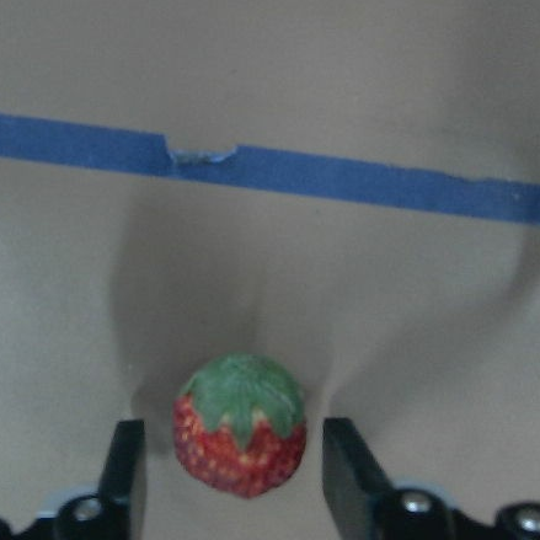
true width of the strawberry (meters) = 0.033
